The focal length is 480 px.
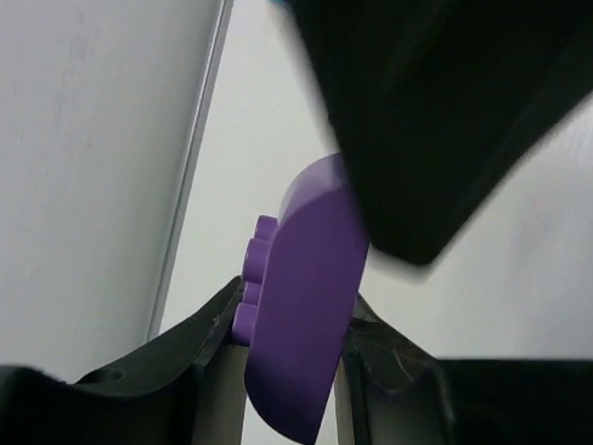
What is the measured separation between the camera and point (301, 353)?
9.5 centimetres

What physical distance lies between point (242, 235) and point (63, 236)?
20.4 cm

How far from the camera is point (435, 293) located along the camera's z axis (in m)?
0.340

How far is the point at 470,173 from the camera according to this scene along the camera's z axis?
0.077 metres

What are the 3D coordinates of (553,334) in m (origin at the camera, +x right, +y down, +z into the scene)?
(0.159, 0.070, 0.286)

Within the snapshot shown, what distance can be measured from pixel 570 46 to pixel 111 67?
21.43 inches

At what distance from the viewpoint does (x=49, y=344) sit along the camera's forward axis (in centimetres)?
53.0

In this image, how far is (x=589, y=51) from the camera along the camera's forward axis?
62mm

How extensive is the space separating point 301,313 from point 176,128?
1.771 ft

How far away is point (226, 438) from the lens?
9.9 centimetres

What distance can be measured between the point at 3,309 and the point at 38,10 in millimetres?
301

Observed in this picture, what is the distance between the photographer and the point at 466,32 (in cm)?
6.5

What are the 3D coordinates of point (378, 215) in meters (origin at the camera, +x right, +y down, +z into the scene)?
(0.015, -0.001, 0.085)

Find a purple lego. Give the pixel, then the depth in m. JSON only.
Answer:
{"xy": [300, 304], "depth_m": 0.093}

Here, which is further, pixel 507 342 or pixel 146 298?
pixel 146 298

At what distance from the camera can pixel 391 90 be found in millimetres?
71

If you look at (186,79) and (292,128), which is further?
(186,79)

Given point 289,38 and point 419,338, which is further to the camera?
point 289,38
